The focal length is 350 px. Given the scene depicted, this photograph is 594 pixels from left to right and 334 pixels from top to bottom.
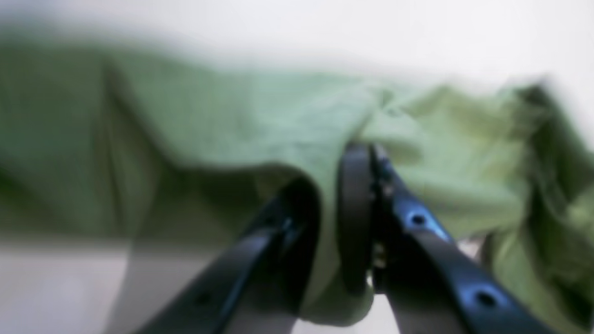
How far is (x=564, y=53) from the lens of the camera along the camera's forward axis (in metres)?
0.379

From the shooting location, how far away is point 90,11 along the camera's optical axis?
0.695 feet

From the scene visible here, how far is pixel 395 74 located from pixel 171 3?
6.32 inches

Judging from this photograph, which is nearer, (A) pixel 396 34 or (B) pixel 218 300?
(B) pixel 218 300

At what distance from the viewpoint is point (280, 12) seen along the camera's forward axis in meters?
0.255

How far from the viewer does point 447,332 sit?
0.060 meters

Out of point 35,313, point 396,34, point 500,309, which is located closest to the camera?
point 500,309

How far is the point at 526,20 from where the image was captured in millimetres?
370

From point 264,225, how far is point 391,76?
0.218 m

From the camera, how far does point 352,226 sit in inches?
3.75

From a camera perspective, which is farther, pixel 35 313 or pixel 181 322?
pixel 35 313

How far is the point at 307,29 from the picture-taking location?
258 mm

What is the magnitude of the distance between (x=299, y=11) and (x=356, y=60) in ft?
0.174

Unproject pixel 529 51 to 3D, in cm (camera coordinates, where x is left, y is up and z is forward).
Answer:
(-25.1, 12.6, 35.3)

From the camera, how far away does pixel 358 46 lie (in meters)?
0.269

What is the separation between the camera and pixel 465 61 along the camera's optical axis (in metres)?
0.310

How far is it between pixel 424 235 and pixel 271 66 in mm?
186

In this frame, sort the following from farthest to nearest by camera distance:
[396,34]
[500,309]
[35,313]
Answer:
[396,34]
[35,313]
[500,309]

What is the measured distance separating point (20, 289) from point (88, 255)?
29 mm

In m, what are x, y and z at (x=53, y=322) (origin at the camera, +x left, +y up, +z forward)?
(0.105, -0.068, 0.165)

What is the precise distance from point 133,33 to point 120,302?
14.4 cm

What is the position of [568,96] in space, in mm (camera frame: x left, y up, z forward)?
(-303, 80, 355)

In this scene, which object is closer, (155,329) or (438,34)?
(155,329)
